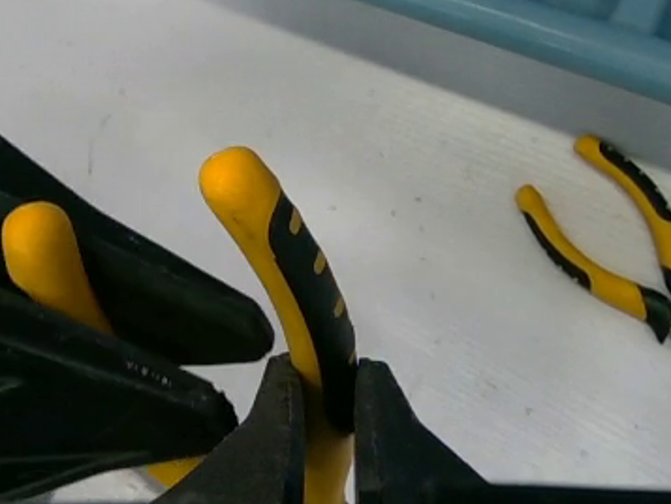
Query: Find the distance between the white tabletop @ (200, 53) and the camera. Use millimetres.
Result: 458
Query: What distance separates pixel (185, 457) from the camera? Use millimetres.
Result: 137
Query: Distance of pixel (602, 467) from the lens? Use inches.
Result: 13.6
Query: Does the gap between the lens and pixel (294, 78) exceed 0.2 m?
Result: yes
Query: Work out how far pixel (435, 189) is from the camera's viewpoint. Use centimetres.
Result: 39.0
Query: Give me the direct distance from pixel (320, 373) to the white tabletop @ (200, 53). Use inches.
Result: 14.4
